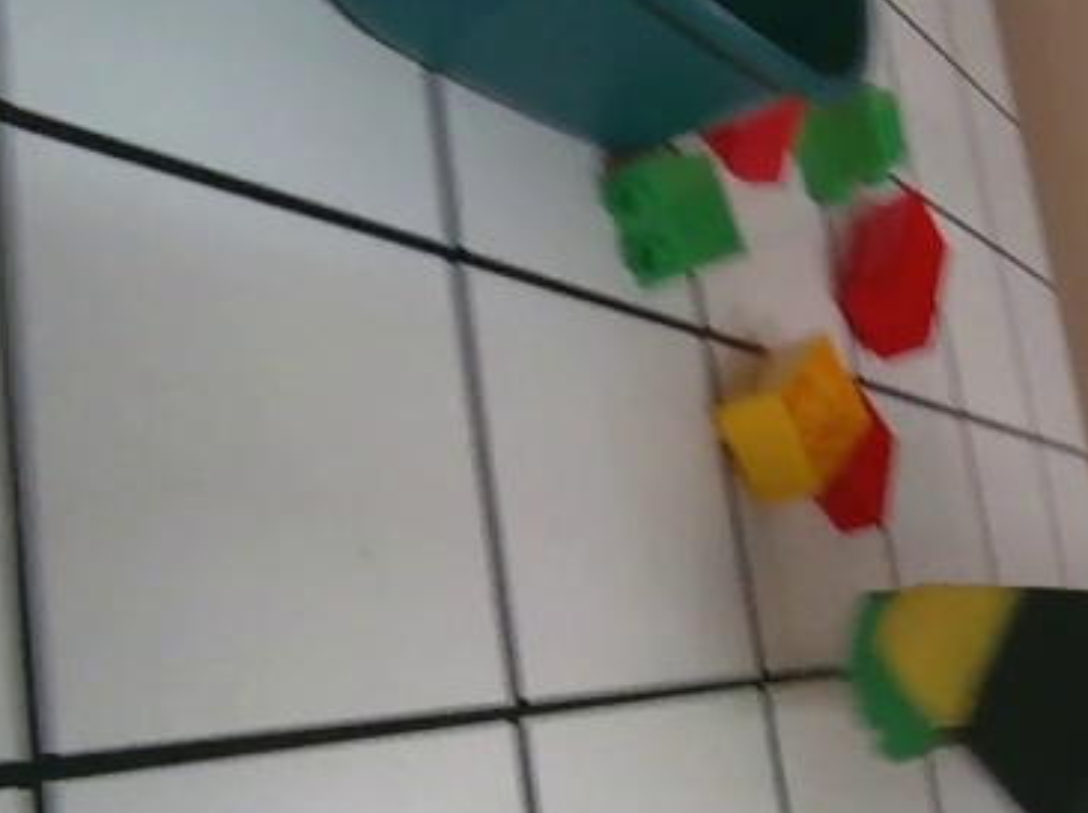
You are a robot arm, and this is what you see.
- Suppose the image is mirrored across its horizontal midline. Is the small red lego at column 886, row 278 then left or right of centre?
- right
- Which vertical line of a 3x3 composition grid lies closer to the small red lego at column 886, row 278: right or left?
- right
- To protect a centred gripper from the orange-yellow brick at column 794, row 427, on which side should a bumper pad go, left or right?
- right
